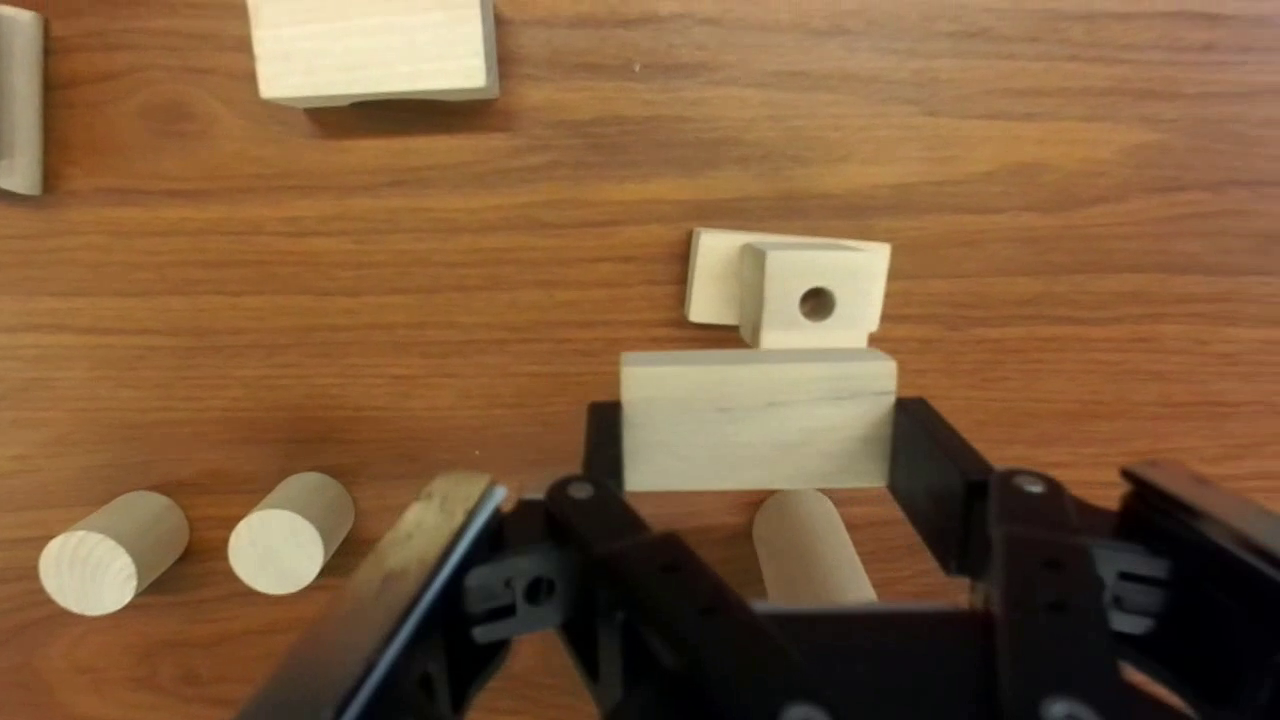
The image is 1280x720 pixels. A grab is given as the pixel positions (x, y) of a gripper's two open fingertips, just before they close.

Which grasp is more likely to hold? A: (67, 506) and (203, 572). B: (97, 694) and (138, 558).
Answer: A

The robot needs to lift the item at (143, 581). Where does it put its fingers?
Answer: [[82, 480], [189, 594]]

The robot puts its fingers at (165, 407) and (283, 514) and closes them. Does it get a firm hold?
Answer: No

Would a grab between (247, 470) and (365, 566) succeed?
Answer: Yes

